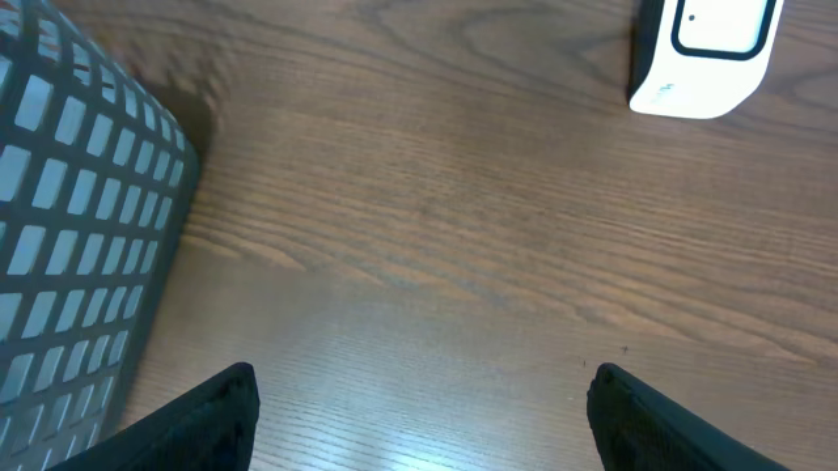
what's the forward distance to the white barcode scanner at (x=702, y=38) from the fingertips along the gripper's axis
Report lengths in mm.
Something like 294mm.

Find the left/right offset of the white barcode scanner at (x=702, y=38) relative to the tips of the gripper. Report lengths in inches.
Roughly 8.6in right for the white barcode scanner at (x=702, y=38).

